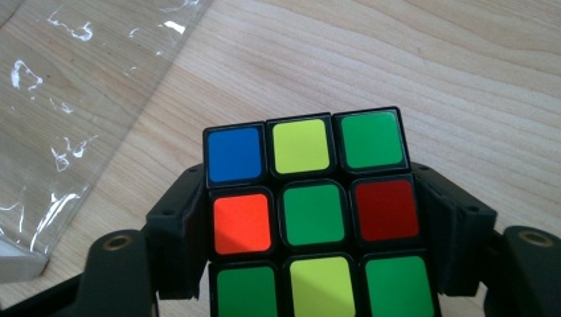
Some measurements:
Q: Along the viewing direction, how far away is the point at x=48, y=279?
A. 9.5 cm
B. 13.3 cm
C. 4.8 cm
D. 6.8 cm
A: B
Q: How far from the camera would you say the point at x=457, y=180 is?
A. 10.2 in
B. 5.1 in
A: B
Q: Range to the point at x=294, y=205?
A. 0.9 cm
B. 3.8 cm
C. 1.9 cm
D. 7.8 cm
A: D
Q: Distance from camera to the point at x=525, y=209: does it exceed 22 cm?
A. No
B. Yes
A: A
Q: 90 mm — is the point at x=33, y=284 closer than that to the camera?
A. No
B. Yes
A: A
